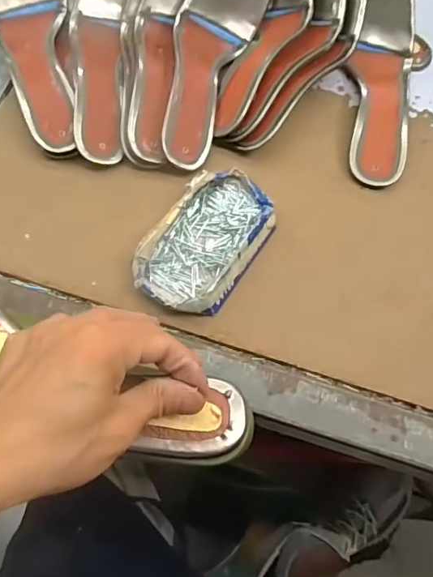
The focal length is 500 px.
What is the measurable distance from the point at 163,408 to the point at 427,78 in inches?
17.81

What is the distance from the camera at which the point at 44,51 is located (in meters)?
0.46

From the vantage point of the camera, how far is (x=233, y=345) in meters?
0.39

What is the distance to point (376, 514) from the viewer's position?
659 millimetres

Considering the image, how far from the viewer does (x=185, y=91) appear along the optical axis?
448 mm

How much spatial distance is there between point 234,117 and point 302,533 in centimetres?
50.0

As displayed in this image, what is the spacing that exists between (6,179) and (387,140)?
0.35 m

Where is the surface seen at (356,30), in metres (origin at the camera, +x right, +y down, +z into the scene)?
(0.136, -0.254, 0.485)

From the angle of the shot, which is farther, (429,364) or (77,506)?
(77,506)

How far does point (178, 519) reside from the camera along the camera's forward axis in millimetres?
904

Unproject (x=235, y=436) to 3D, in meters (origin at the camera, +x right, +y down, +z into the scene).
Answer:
(0.011, 0.087, 0.301)

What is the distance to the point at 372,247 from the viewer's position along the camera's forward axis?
43.0cm

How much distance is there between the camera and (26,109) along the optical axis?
16.98 inches

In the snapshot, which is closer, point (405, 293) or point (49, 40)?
point (405, 293)

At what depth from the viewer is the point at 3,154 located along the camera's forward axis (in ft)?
1.44

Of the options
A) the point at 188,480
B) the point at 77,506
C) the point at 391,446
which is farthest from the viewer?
the point at 188,480

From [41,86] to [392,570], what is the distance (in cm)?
54.7

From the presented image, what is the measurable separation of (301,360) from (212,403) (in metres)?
0.11

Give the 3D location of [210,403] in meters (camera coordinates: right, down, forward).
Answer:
(-0.004, 0.069, 0.304)

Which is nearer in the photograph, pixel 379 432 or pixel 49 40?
pixel 379 432

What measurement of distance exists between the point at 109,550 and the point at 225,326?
0.26 m

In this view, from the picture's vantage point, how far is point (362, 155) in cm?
46.4

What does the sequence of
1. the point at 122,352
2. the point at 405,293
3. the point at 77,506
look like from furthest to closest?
the point at 77,506
the point at 405,293
the point at 122,352
